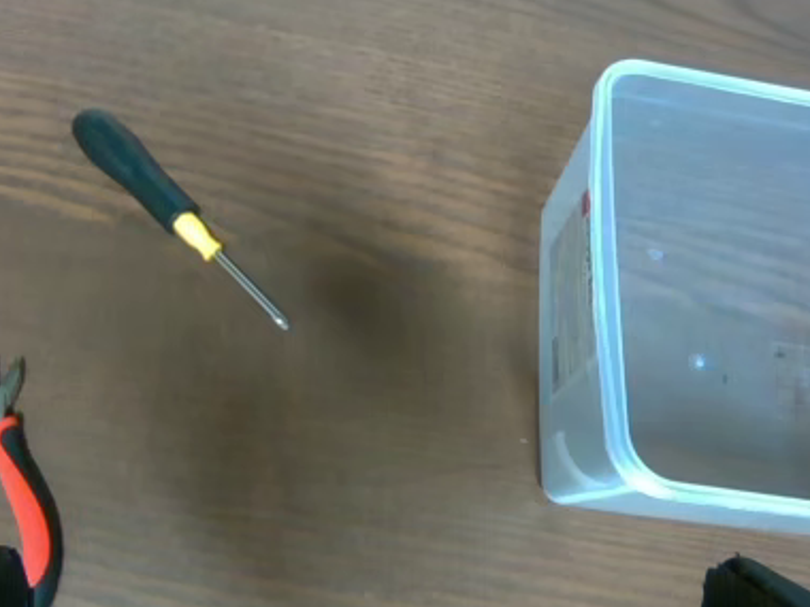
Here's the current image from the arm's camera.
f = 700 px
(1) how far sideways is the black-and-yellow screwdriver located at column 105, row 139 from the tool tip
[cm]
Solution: 13.2 centimeters left to line up with the black-and-yellow screwdriver located at column 105, row 139.
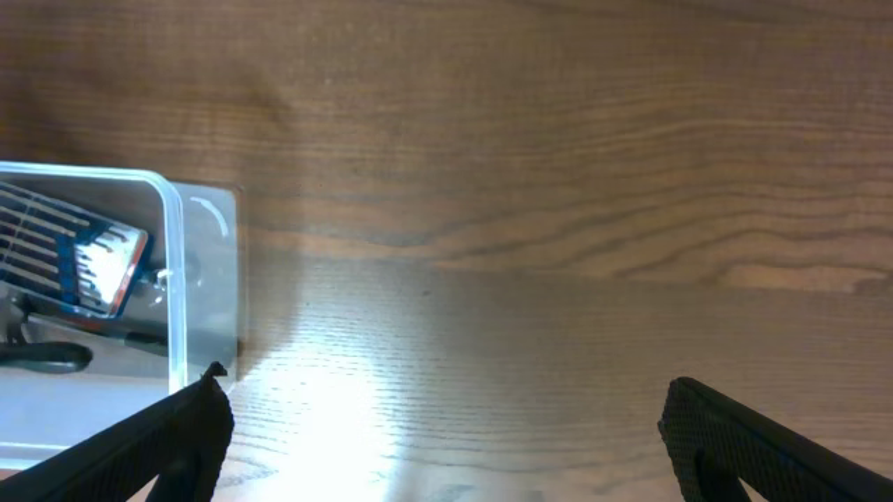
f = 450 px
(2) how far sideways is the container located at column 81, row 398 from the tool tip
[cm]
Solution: 30.4 centimeters left to line up with the container located at column 81, row 398.
